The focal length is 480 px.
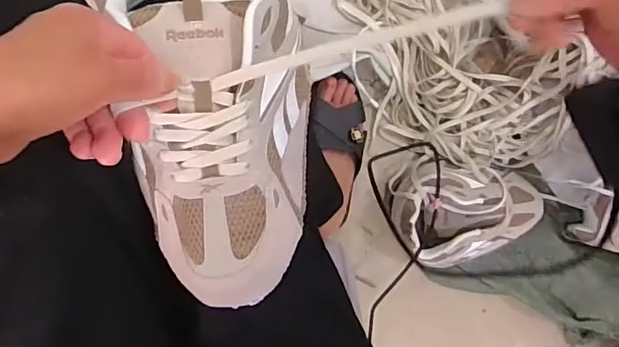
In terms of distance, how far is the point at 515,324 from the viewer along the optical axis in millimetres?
785

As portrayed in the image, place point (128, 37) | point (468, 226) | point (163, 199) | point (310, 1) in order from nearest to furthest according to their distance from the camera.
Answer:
point (128, 37) → point (163, 199) → point (310, 1) → point (468, 226)

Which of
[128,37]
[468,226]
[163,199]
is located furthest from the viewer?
[468,226]

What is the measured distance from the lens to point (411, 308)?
764 mm

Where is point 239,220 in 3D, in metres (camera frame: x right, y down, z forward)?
(-0.045, 0.030, 0.311)

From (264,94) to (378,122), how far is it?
1.395 feet

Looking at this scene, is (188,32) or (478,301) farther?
(478,301)

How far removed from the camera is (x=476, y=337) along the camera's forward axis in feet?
2.599

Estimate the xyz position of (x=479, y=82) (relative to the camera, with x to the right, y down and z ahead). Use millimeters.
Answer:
(246, -133, 695)

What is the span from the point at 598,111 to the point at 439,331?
556 millimetres

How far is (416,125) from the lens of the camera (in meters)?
0.713

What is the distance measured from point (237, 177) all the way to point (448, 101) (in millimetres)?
453

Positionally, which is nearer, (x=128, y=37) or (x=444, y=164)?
(x=128, y=37)

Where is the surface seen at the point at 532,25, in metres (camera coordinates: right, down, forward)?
(0.127, -0.085, 0.273)

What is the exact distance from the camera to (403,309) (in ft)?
2.496

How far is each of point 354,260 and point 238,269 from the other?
455 mm

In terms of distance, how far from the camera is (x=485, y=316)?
0.784 metres

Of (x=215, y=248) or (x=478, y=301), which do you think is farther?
(x=478, y=301)

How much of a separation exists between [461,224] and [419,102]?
190 millimetres

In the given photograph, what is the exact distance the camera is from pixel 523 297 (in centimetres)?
75.3

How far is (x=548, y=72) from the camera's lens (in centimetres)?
64.1

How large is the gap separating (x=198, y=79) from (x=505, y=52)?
1.915ft

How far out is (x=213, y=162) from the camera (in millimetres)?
307
